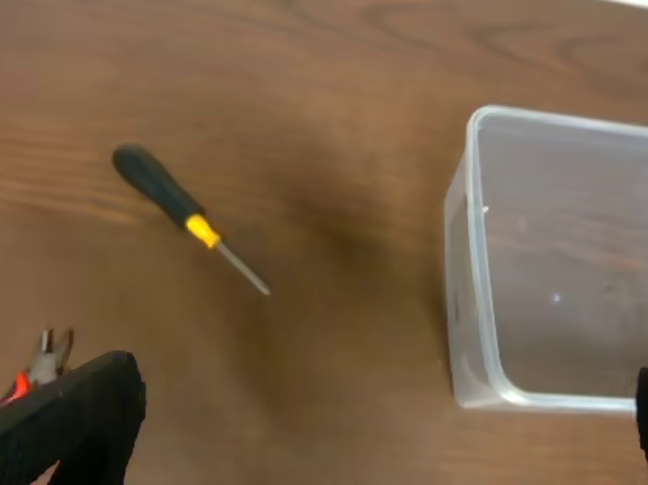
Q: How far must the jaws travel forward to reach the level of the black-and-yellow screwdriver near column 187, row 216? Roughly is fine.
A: about 9 inches
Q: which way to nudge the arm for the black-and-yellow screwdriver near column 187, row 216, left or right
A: left
